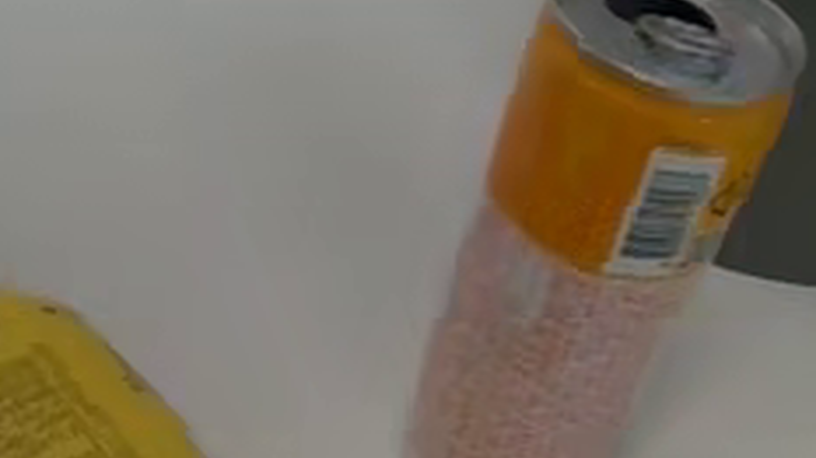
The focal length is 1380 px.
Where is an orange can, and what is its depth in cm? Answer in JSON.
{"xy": [632, 131], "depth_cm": 25.9}
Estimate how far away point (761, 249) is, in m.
0.434
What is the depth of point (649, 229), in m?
0.274
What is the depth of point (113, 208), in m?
0.404
